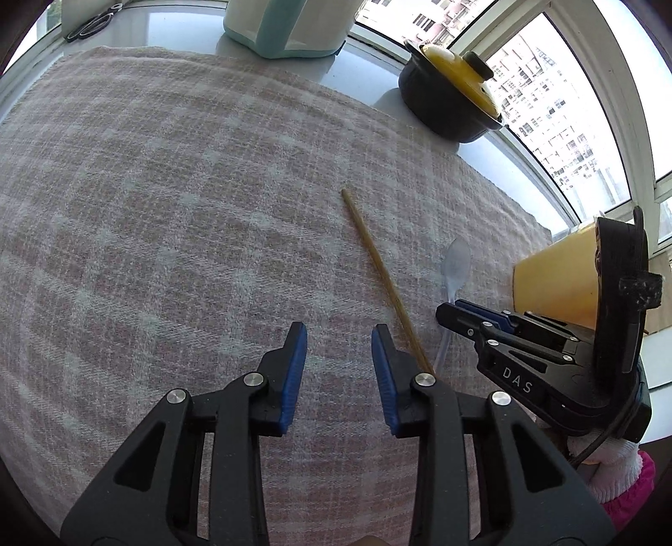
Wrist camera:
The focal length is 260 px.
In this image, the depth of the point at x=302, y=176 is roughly seven inches.
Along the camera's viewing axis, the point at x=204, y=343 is five inches out.
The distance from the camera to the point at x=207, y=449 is four inches.
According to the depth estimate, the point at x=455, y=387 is seven inches from the camera.
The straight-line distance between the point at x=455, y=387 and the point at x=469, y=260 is five inches.
